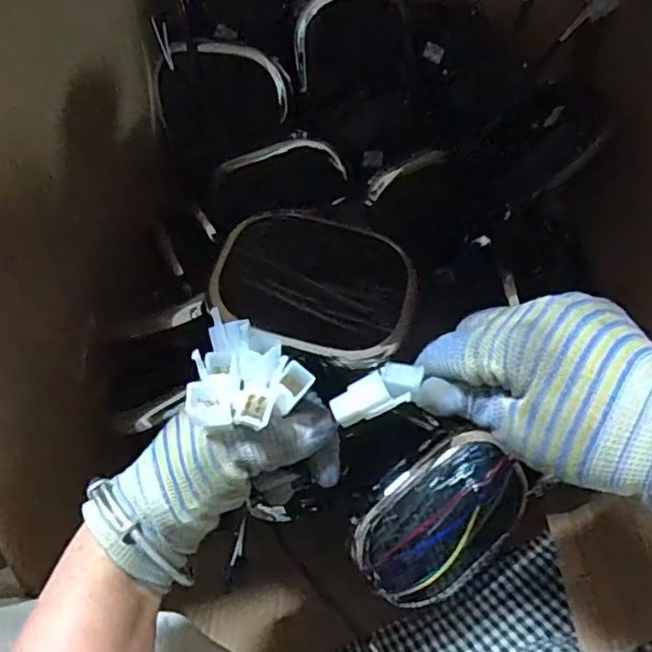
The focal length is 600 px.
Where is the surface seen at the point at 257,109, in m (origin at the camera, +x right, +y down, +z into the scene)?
(-0.067, -0.213, 0.591)

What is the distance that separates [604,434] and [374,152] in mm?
438

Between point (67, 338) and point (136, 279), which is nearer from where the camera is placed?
point (67, 338)

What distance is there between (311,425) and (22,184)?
0.24m

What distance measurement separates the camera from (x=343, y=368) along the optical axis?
0.41 metres

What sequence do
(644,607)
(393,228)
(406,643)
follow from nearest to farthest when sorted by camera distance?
1. (644,607)
2. (406,643)
3. (393,228)

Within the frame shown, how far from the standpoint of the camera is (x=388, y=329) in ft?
1.34

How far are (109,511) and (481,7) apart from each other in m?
0.59

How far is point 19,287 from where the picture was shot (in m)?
0.36

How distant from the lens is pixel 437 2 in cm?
61.4

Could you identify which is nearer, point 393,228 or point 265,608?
point 265,608

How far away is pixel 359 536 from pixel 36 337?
254mm

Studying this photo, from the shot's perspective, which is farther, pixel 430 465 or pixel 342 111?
pixel 342 111

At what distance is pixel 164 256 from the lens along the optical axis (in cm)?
59.7

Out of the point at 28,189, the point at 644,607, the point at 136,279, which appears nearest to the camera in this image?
the point at 28,189

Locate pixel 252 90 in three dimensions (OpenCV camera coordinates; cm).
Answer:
(-7.1, -22.8, 58.5)

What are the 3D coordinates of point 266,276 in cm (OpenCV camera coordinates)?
(-4.2, -3.5, 42.3)

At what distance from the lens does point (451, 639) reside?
0.47 meters

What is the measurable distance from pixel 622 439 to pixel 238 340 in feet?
0.56

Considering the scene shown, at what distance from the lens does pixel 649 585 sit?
0.42 metres

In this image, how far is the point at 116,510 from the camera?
28.7 cm

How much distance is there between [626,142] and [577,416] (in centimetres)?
36.1

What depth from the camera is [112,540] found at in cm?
27.9
